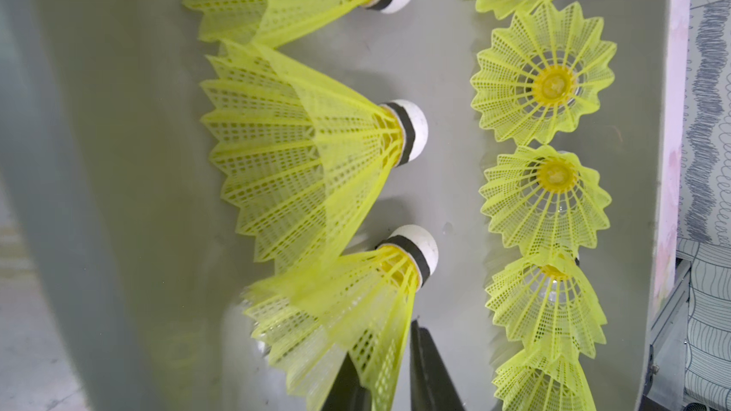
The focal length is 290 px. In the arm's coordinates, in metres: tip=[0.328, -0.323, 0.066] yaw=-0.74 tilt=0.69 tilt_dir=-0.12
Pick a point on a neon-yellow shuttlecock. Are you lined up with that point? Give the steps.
Neon-yellow shuttlecock: at (539, 80)
Where the gripper would land if it went straight down: (392, 347)
Offset right in the image ≈ 0.117 m
Offset up in the image ≈ 0.100 m
Image right, in the arm's axes = (cos(yaw), sin(yaw)) = (cos(-0.74), sin(-0.74)) = (0.738, -0.674)
Image up, in the arm's axes = (-sin(yaw), cos(yaw)) = (0.674, 0.738)
Move = offset right × image right + offset up × image up = 0.117 × (0.738, -0.674) + 0.100 × (0.674, 0.738) = (0.154, -0.005) m
Target = tip + move = (0.328, -0.323) + (0.154, -0.005) = (0.482, -0.328) m
Distance to move = √(0.154² + (-0.005)²) = 0.154 m
Lined up (within 0.02 m)? 0.154 ≥ 0.02, so no
